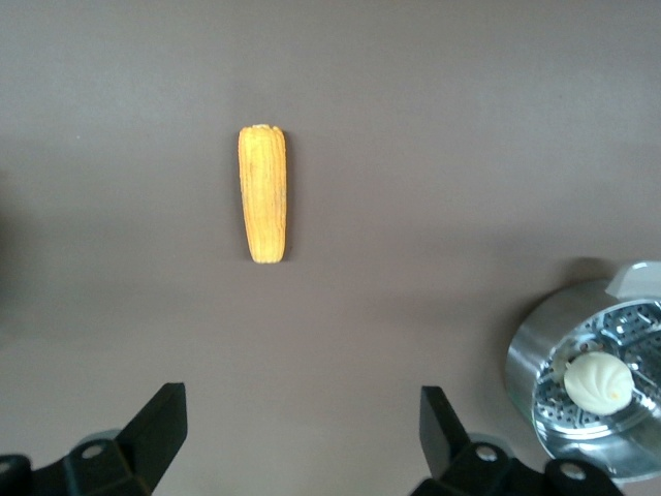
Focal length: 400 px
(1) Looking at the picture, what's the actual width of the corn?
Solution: around 4.8 cm
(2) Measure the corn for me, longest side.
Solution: around 15.3 cm
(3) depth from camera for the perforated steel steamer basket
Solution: around 45.3 cm
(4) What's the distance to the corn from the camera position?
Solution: around 42.7 cm
